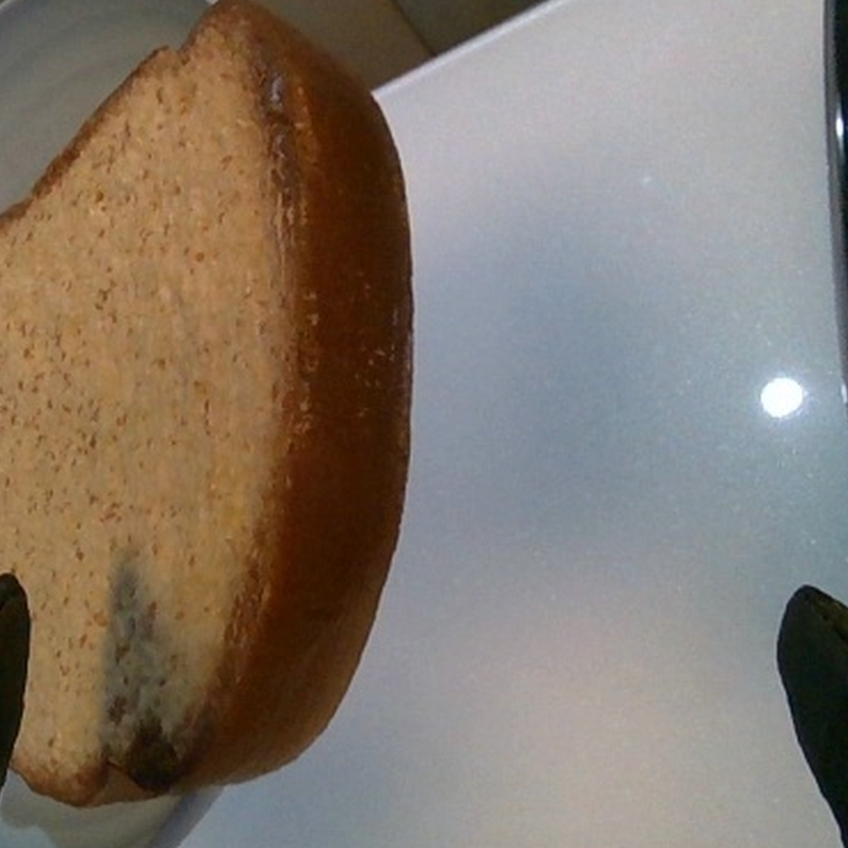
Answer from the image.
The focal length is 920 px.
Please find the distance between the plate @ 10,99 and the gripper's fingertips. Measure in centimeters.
about 18.2 cm
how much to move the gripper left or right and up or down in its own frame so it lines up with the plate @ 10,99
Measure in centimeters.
left by 8.7 cm, then up by 2.3 cm
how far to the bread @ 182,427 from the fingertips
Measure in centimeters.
about 3.4 cm
